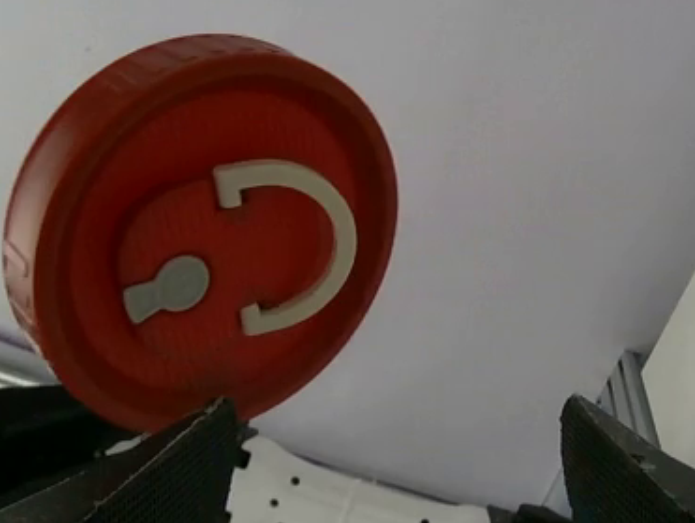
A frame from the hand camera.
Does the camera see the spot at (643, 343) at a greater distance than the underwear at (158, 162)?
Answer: Not in view.
Point to the lid.
Answer: (197, 254)
